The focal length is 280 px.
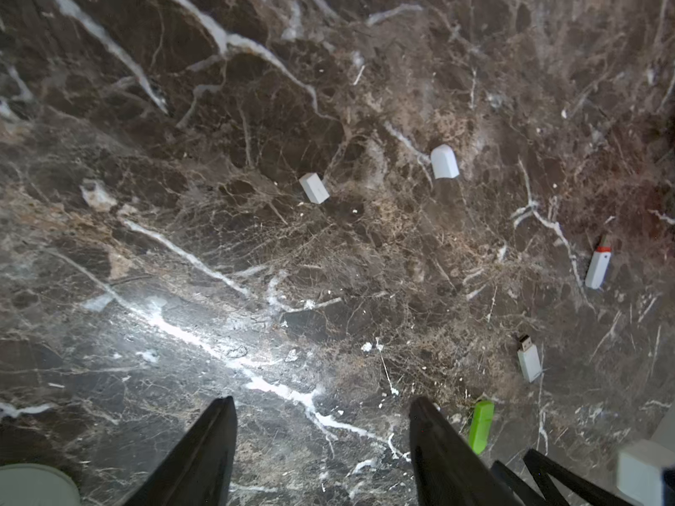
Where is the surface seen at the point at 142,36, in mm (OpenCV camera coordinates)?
(-97, -101, 134)

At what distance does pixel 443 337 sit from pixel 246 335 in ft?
0.576

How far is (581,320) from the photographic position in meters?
0.344

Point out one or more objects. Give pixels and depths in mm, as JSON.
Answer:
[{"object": "small loose cap", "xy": [313, 189], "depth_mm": 168}, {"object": "larger loose cap", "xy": [444, 162], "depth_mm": 204}, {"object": "red-and-white drive", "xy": [597, 265], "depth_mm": 318}]

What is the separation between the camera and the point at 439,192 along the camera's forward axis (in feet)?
0.741

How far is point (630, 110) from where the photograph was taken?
29.1 centimetres

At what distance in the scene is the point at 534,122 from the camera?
0.247 meters

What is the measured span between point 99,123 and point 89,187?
31 millimetres

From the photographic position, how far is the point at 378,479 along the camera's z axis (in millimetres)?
276

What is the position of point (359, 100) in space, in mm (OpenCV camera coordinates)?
(14, -92, 185)

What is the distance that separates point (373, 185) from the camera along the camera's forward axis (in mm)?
203

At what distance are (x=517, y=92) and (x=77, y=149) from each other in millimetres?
297

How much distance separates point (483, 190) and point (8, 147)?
300 mm

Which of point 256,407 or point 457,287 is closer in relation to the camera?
point 256,407

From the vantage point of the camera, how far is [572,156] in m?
0.275

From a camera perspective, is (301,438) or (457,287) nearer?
(301,438)

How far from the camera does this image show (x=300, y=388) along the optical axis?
217 mm

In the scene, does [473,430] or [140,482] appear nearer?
[140,482]
